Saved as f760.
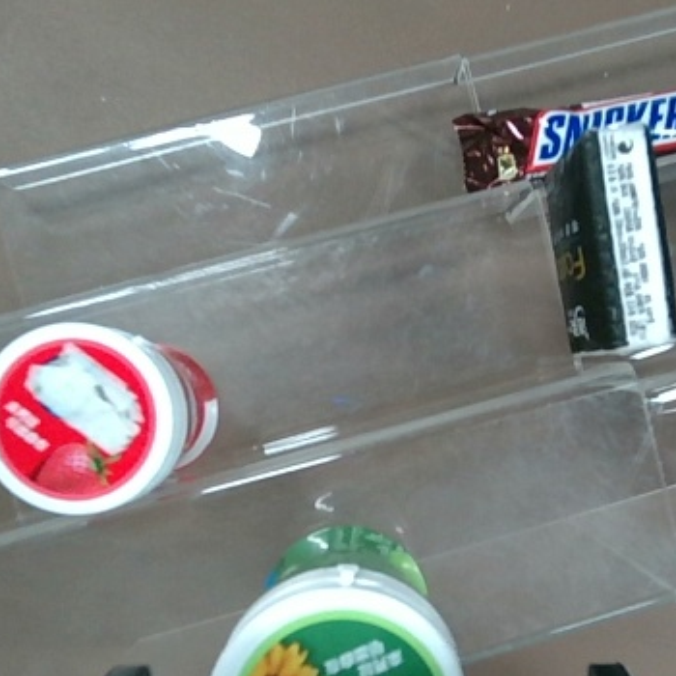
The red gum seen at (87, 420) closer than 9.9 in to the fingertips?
Yes.

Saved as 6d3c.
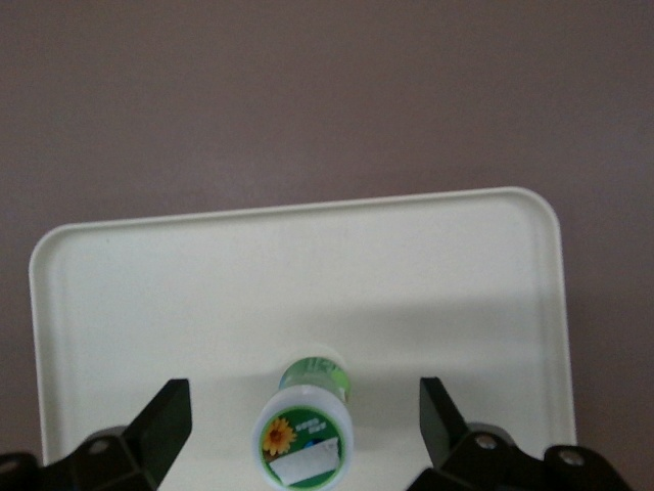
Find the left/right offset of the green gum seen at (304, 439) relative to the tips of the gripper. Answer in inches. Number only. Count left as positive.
+0.2

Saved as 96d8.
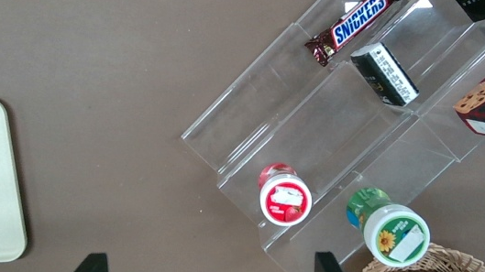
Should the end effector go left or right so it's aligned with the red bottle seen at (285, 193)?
right

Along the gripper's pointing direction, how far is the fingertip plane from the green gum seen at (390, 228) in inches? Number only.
6.1

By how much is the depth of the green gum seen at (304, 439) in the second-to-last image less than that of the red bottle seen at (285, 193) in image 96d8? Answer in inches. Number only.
6.7

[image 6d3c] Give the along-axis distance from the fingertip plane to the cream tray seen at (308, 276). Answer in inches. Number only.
5.6

